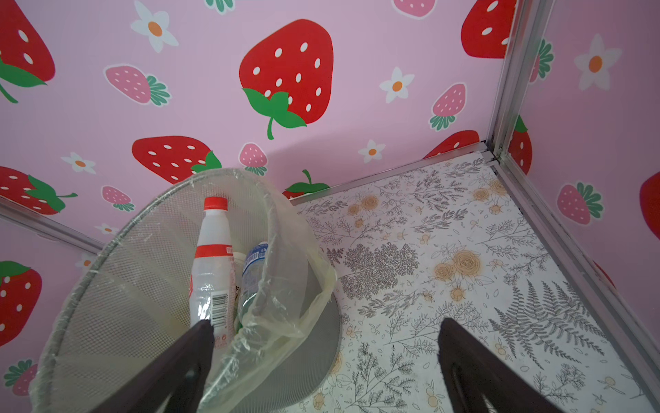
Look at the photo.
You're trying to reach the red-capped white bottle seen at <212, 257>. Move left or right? Left.
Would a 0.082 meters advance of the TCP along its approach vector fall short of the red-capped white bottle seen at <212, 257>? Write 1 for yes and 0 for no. 1
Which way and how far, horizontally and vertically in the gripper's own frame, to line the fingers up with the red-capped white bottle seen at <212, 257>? Left by 0.150 meters, down by 0.105 meters.
